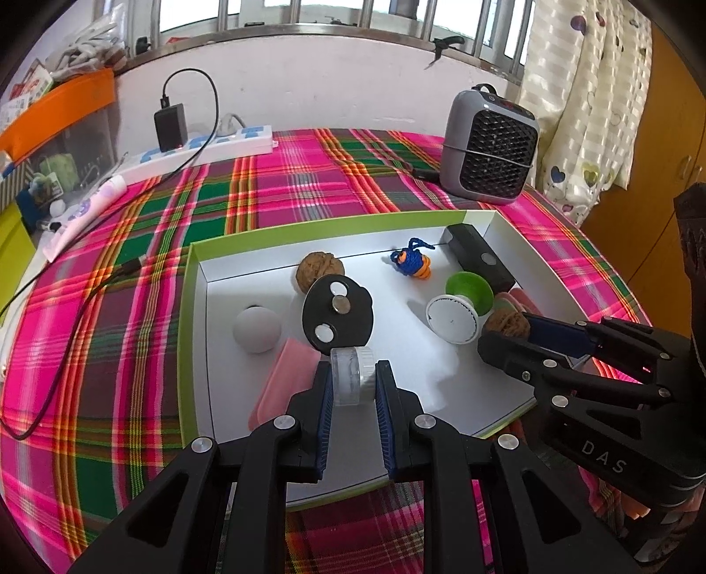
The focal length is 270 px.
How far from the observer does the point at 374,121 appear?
0.494 metres

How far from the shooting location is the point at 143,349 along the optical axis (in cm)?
13.0

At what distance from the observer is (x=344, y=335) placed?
13.7 cm

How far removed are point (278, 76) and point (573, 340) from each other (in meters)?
0.581

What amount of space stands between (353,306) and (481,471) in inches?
4.01

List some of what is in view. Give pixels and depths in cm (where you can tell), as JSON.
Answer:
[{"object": "black oval disc", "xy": [338, 315], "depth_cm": 13.6}, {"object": "pink bar", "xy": [282, 382], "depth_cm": 10.9}, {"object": "shallow white box", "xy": [200, 274], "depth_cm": 15.2}, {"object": "white power strip", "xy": [235, 148], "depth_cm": 29.9}, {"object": "small clear plastic jar", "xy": [353, 375]}, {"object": "grey ball", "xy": [257, 329], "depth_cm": 12.8}]

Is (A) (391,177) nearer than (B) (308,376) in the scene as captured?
No

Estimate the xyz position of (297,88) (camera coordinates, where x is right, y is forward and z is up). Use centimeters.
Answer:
(-10.8, 40.2, 41.0)

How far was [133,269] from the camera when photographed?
0.535 ft

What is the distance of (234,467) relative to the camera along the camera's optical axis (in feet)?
0.203

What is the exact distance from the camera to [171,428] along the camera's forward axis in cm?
10.6

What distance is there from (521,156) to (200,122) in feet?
1.800

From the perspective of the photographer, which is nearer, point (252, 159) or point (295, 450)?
point (295, 450)

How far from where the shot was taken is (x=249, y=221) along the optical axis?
214 mm

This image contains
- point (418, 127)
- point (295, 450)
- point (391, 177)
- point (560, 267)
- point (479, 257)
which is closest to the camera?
point (295, 450)

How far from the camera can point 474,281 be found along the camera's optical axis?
15.1cm

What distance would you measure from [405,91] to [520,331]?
22.07 inches

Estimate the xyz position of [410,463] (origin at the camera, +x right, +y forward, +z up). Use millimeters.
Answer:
(16, 64, -45)
